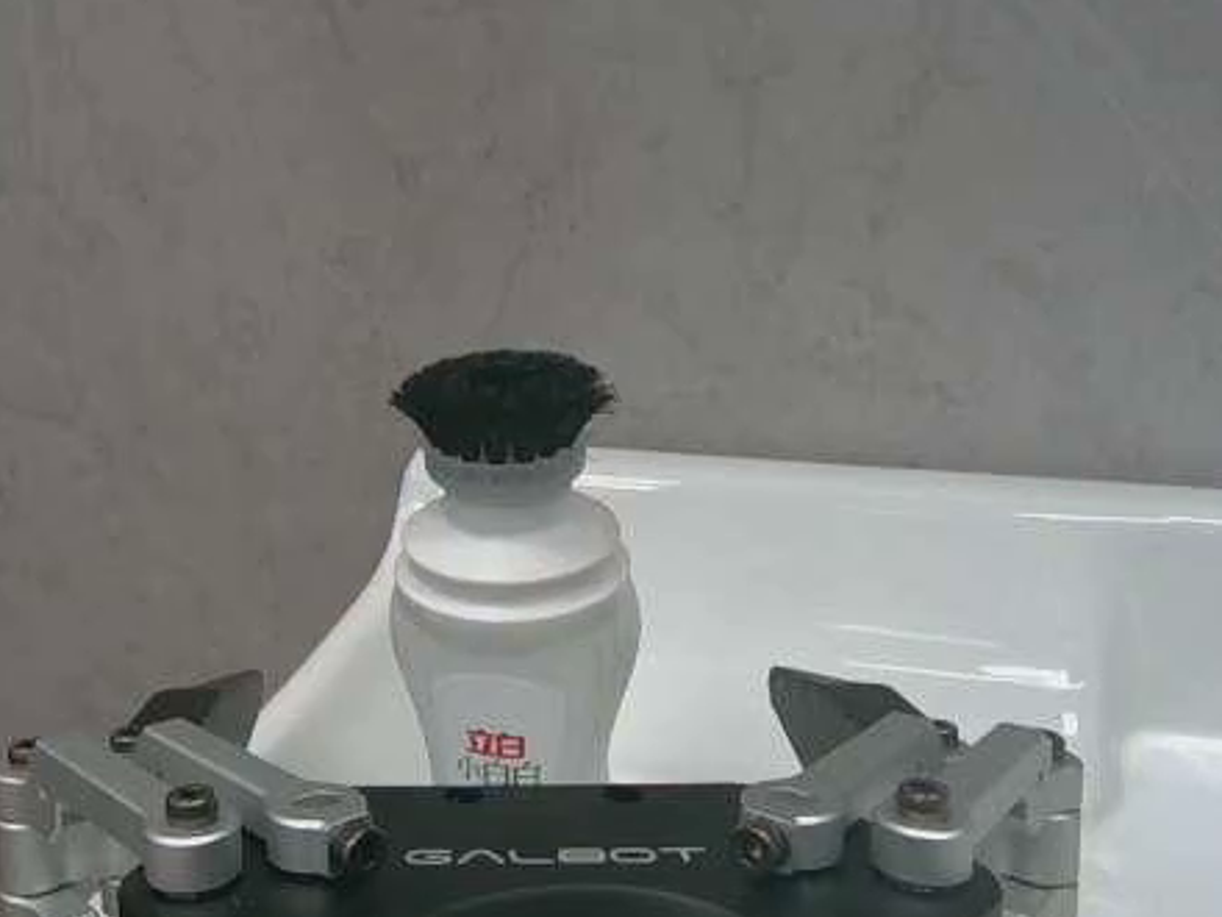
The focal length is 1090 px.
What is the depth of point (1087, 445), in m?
0.323
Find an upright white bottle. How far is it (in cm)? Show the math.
Position in the image: (515, 634)
Edge pixels: (395, 568), (629, 568)
Size in the image = 629 - 395 = 234 px
Actual size ≈ 3.8 cm
Depth = focal length · actual size / size in the image = 1090 · 3.8 / 234 = 17.7 cm
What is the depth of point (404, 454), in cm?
40.1
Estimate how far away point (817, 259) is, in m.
0.330
